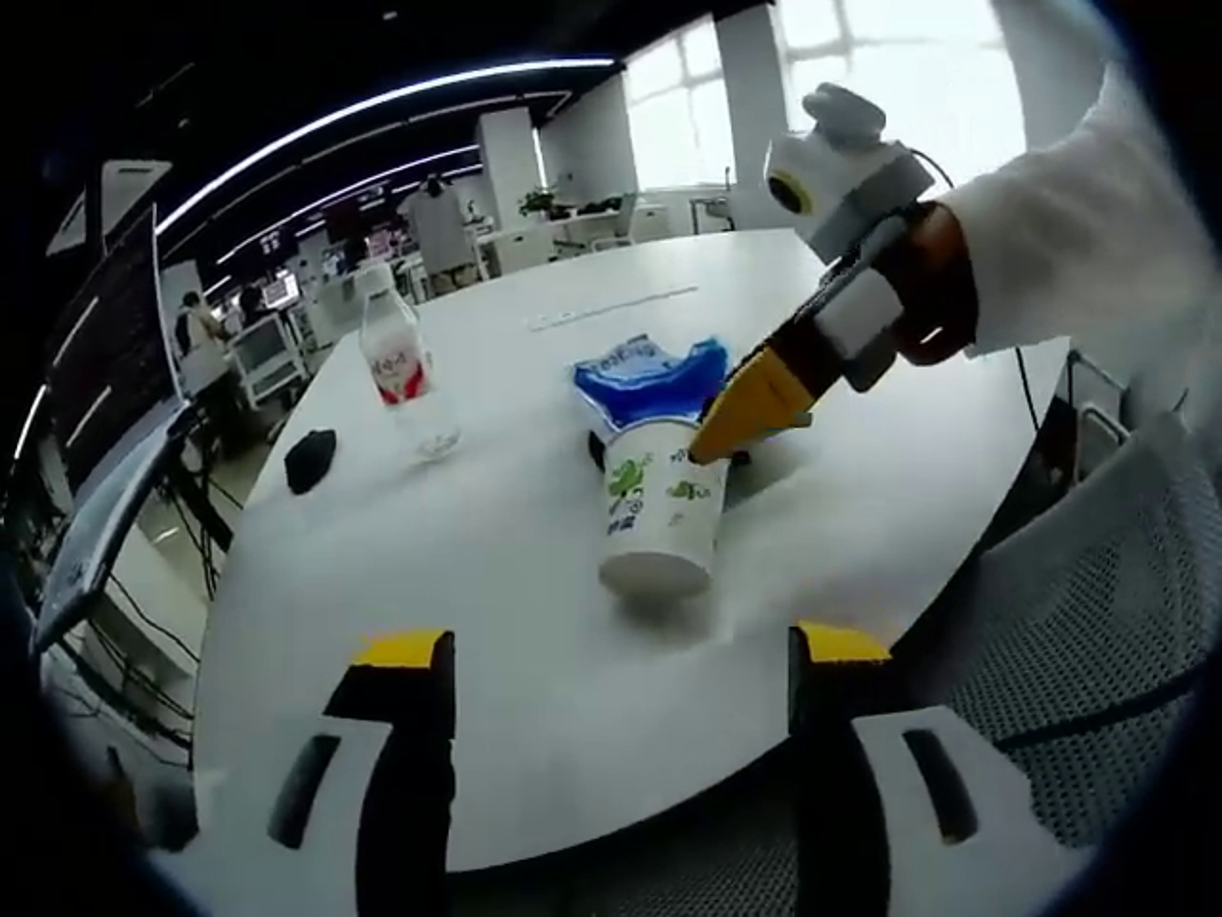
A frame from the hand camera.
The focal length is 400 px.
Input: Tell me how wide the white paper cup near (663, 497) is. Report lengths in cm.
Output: About 5.5 centimetres.
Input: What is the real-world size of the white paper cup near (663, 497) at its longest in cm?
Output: About 9.2 centimetres.
